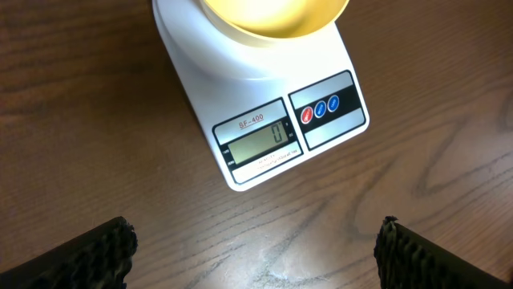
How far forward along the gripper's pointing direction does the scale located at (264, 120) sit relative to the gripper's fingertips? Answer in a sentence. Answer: Along the tool axis, the scale located at (264, 120) sits beyond the tool tip by 14.2 centimetres.
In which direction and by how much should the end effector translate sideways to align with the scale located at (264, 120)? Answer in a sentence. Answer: Centering the tool tip on the scale located at (264, 120) calls for a sideways translation of 0.5 centimetres right.
